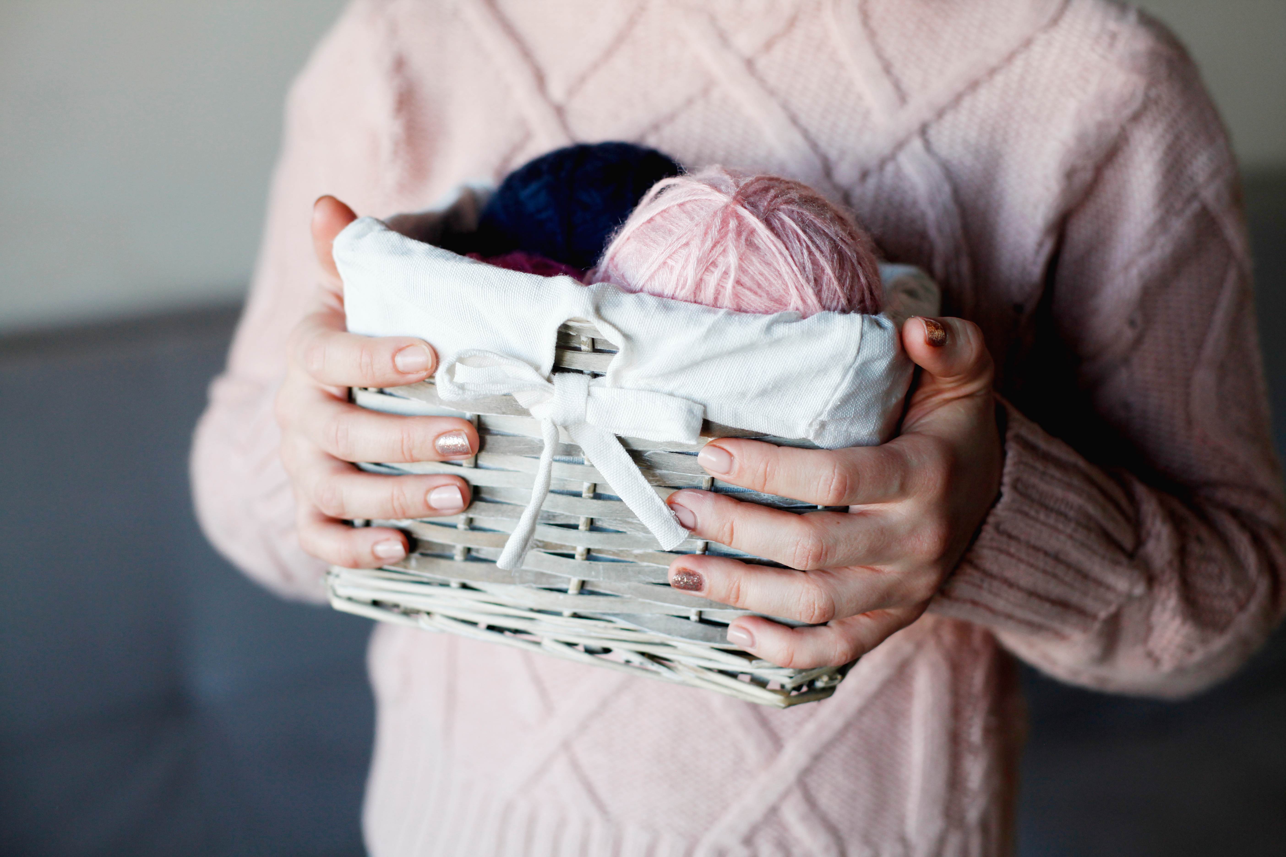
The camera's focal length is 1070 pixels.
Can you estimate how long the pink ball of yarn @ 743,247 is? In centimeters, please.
9.4 centimeters
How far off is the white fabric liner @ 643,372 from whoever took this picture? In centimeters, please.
34.7 centimeters
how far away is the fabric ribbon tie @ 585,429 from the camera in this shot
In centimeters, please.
35.5 centimeters
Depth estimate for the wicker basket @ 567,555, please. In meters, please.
0.388 meters
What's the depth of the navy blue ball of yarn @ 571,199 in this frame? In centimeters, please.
44.3 centimeters
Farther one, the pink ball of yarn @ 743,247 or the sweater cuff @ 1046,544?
The sweater cuff
